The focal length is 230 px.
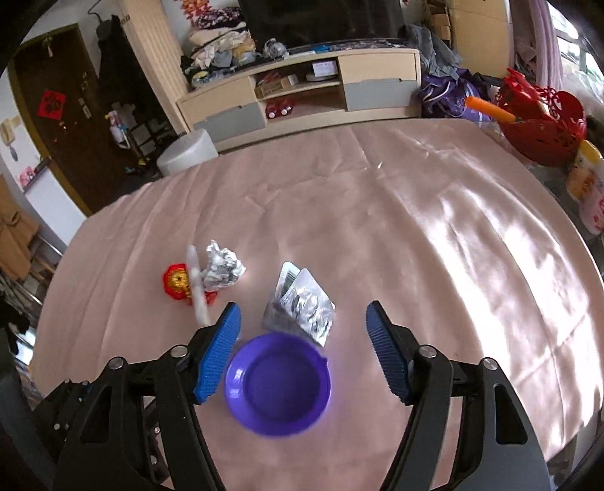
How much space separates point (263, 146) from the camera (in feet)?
1.262

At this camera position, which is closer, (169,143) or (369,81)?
(369,81)

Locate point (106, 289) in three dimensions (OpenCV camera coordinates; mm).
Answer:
(-296, 62, 258)

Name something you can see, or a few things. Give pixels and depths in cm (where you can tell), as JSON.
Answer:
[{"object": "low cabinet", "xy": [302, 94]}, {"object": "yellow-capped container", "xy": [587, 181]}, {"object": "white strip", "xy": [196, 287], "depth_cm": 19.9}, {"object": "crumpled foil ball", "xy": [221, 268], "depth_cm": 20.2}, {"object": "empty purple bowl", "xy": [278, 385], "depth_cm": 14.8}, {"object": "flat foil packet", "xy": [308, 306], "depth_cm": 13.8}]

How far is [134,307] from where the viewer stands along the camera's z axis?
22.3 centimetres

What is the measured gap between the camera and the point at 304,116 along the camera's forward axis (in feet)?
4.102

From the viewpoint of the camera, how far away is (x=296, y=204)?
0.263m

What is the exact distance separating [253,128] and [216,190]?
1.190 m

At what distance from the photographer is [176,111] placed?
1113 millimetres

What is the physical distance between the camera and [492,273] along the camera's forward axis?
15.2cm

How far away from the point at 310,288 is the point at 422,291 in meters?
0.095

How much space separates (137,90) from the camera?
1.191 metres

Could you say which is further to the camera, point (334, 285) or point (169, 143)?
point (169, 143)

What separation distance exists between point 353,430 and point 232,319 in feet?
0.358

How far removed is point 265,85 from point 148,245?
1.283m

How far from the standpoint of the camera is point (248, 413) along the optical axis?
0.437 feet

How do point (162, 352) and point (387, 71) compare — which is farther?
point (387, 71)

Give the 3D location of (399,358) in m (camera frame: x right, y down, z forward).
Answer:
(0.035, 0.039, 0.071)
